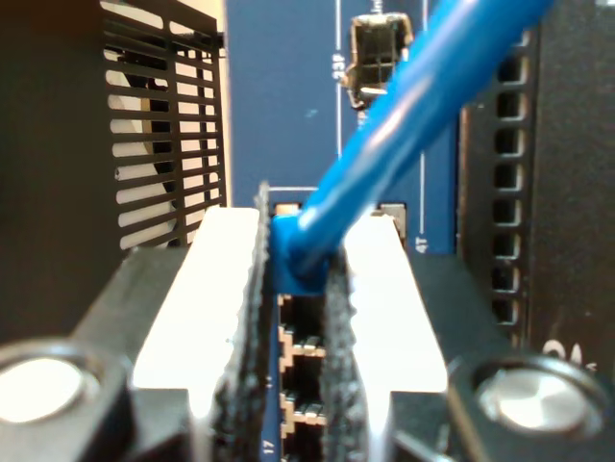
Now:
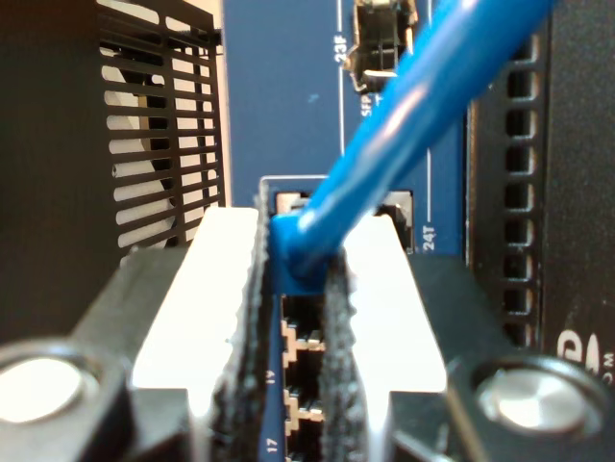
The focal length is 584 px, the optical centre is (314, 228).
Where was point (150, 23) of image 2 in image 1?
[154, 28]
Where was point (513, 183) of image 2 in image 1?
[502, 198]
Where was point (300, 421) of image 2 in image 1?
[295, 424]
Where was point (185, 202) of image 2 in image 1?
[187, 205]
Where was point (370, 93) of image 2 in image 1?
[366, 110]
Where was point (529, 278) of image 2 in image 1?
[516, 290]
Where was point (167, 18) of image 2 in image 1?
[171, 23]
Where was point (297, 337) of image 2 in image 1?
[293, 343]
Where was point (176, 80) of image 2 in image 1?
[179, 84]
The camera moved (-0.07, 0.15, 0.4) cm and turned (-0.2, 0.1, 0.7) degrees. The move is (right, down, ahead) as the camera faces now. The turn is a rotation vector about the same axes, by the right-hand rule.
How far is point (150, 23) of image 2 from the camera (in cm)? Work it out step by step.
Same point in image 1: (154, 28)
Lens distortion: small
Corrected for the turn = (154, 28) rotated by (0.2, -0.1, -0.7) degrees = (150, 28)
Parallax in y = 28 - 23 = 5 px, too small to triangulate
Depth by eye ≈ 39.6 cm
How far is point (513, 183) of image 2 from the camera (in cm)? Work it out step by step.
Same point in image 1: (502, 198)
Lens distortion: small
Corrected for the turn = (502, 198) rotated by (0.2, -0.1, -0.7) degrees = (501, 194)
Parallax in x = 501 - 513 = -12 px
Pixels from centre = 501 - 314 = 187 px
Depth = (focal length × move right - pixels from centre × move ahead) / parallax = (584 × (-0.07) - 187 × 0.4) / (-12) = (-40.88 - 74.8) / (-12) = -115.68 / (-12) = 9.6 cm
